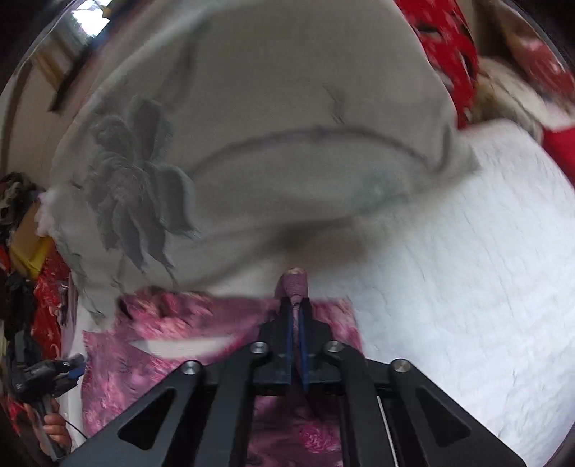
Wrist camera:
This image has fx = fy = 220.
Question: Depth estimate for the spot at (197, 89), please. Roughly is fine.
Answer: It's about 0.10 m away.

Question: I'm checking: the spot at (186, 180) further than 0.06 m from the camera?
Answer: Yes.

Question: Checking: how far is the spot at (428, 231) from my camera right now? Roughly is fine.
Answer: That's 0.15 m.

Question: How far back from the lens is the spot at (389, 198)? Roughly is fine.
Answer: It's 0.14 m away.

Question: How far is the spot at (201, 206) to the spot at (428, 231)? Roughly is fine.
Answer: About 0.17 m apart.

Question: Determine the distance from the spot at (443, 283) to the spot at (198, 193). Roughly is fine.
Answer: I'd say 0.18 m.

